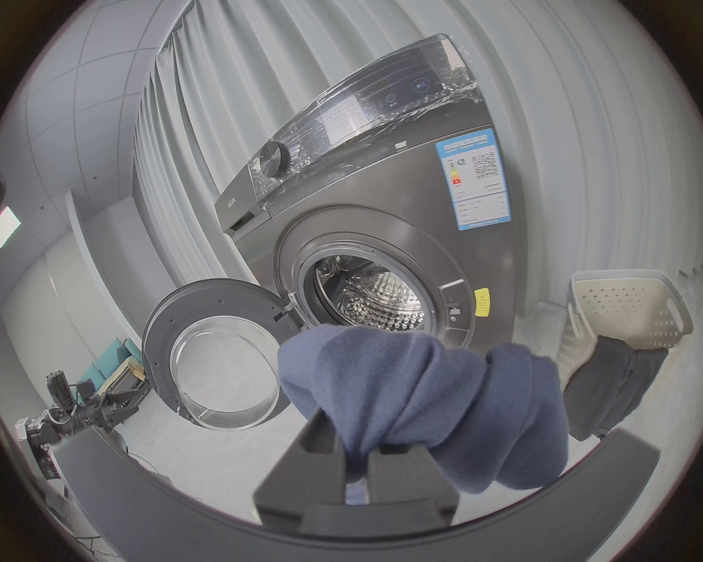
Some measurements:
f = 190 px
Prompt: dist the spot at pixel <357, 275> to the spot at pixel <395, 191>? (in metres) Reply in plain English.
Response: The direct distance between the spot at pixel <357, 275> and the spot at pixel <395, 191> works out to 0.528 metres.

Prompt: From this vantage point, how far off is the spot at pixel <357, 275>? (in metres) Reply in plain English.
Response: The spot at pixel <357, 275> sits 0.747 metres from the camera.

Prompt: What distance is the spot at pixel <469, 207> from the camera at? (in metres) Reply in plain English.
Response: Relative to the camera, the spot at pixel <469, 207> sits at a depth of 0.198 metres.

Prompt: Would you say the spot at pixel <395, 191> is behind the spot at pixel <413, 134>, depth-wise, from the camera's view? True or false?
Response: true

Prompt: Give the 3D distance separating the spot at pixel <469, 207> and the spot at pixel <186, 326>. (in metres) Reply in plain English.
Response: In the real scene, the spot at pixel <469, 207> and the spot at pixel <186, 326> are separated by 0.578 metres, point to point.

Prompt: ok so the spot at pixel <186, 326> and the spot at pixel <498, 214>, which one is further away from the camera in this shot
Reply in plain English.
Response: Looking at the spot at pixel <186, 326> and the spot at pixel <498, 214>, the one further back is the spot at pixel <186, 326>.

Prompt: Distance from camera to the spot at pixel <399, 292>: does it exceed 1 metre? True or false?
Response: false

